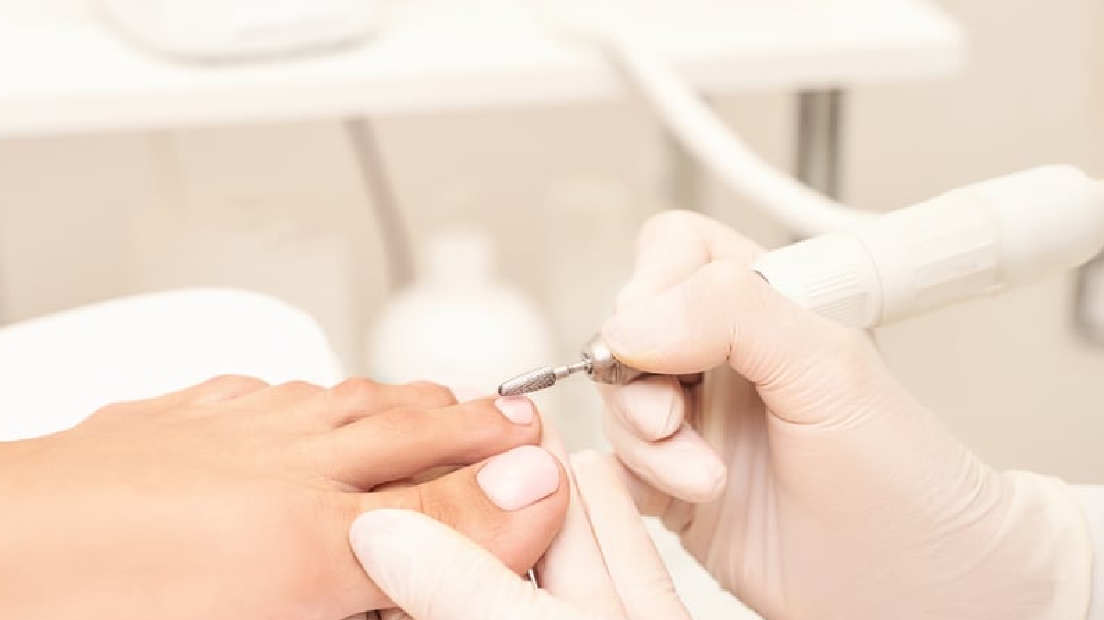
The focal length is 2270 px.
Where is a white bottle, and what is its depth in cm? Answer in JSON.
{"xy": [458, 320], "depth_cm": 91.8}
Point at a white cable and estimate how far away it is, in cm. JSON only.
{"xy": [723, 142], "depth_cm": 76.5}
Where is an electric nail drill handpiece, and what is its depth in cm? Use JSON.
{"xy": [921, 257], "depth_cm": 57.0}
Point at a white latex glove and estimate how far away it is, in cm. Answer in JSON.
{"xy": [834, 483], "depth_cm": 59.2}
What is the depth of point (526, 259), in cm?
117.8
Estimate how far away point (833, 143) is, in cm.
86.8
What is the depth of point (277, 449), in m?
0.608
